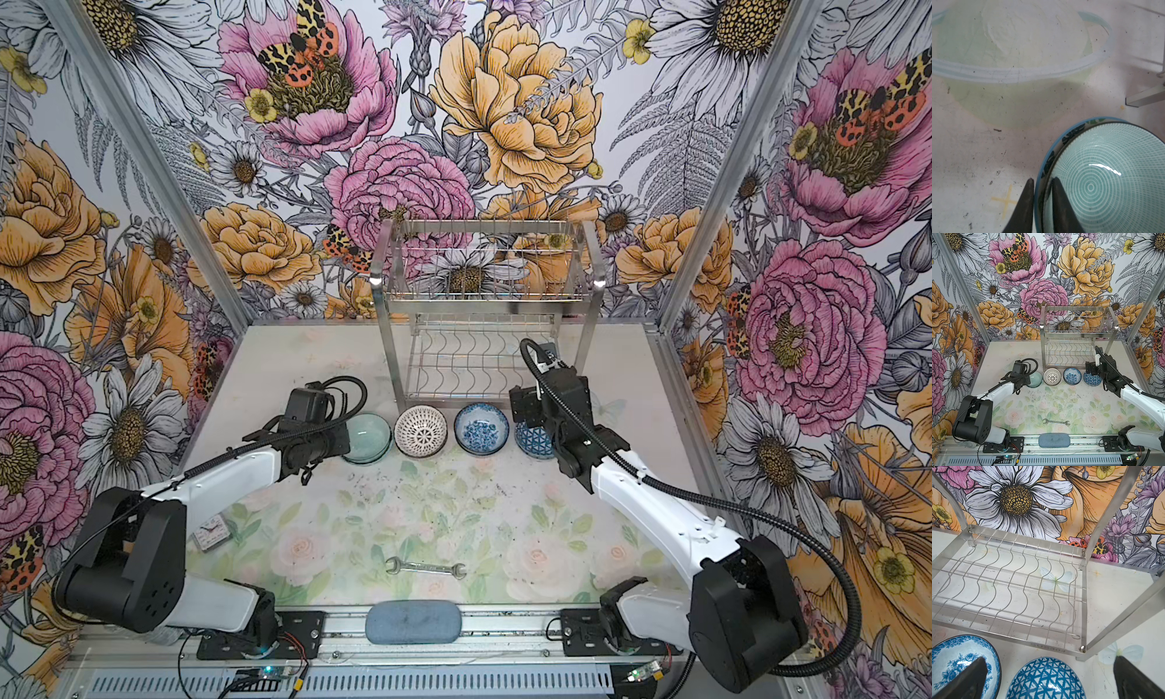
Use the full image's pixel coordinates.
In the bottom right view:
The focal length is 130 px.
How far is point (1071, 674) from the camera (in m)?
0.205
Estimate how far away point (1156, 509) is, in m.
0.365
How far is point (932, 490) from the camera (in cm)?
41.2
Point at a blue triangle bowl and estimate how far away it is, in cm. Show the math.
Pixel: (1047, 680)
Endpoints: (1013, 677), (1078, 677)
Size in pixels = 1078 - 1013 = 65 px
Real size: about 9.9 cm
Distance from the camera = focal length * real size / size in pixels = 130 * 9.9 / 65 = 19.8 cm
